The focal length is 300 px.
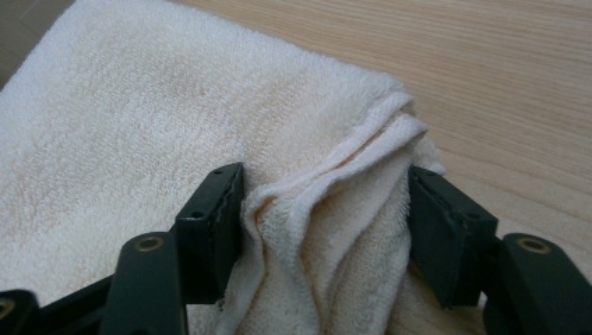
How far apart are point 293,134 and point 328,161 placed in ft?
0.047

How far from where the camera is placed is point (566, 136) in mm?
105

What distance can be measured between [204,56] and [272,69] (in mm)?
31

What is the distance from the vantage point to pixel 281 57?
0.095 metres

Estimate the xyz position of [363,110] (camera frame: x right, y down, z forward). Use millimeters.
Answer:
(20, -16, 87)

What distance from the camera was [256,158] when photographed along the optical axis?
9.2 centimetres

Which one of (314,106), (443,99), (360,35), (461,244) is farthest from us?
(360,35)

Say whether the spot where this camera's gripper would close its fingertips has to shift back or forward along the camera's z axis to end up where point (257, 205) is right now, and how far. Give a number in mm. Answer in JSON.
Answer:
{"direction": "back", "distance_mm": 28}

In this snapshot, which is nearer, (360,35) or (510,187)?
(510,187)

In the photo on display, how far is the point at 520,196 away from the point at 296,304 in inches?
3.24

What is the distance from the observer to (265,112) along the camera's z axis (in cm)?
9.3

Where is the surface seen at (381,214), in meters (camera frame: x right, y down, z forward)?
(0.024, 0.013, 0.084)

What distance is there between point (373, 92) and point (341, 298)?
58 millimetres

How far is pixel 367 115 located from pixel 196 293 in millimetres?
64

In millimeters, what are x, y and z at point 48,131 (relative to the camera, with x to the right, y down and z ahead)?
(-79, -11, 97)

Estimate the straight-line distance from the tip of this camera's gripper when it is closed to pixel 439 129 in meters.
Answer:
0.053

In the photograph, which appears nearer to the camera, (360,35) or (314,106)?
(314,106)

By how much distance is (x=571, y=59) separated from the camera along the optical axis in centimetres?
11.6

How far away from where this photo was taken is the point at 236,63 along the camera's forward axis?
0.104 metres

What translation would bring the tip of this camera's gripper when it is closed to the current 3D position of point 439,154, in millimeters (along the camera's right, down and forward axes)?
(45, -11, 1)

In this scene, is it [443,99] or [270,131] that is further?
[443,99]

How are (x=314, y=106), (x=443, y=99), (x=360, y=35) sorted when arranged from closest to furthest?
(x=314, y=106) < (x=443, y=99) < (x=360, y=35)

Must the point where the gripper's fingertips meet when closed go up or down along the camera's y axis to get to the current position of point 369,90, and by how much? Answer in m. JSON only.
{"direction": "up", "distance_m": 0.029}

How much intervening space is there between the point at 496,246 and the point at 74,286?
0.376 ft

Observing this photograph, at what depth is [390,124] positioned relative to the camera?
85 millimetres

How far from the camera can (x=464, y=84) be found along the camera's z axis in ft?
0.408

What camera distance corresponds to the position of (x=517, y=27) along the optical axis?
12.9 cm
